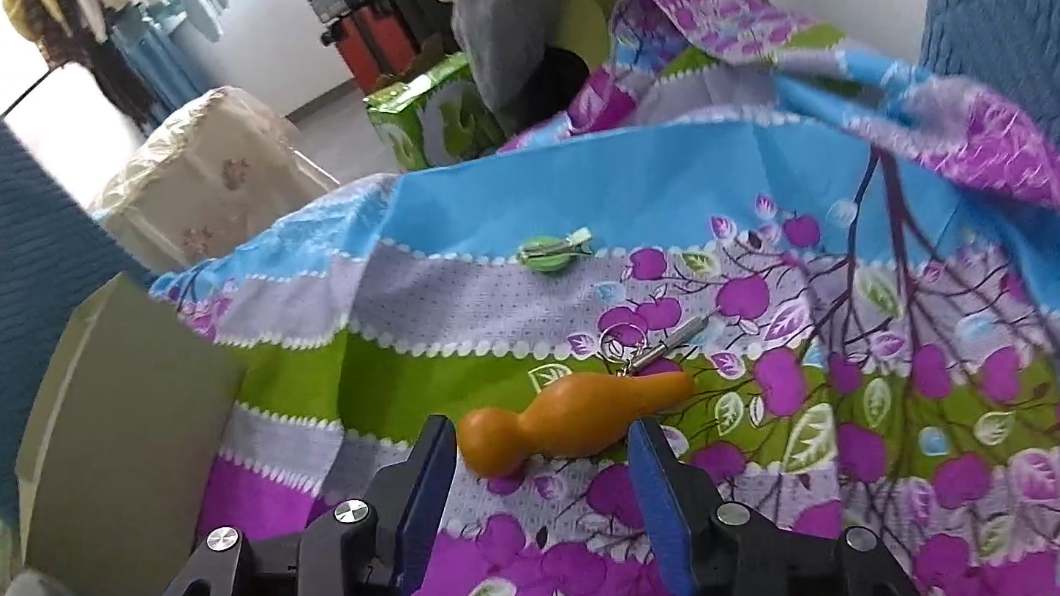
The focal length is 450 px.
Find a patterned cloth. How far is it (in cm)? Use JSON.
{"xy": [907, 359], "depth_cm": 13.5}
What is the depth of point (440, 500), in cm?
9.7
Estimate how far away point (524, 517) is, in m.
0.151
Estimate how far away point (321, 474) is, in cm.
17.3
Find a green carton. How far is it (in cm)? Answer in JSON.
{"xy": [436, 121], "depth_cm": 64.0}
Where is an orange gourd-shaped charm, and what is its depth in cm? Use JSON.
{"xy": [582, 412], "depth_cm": 14.8}
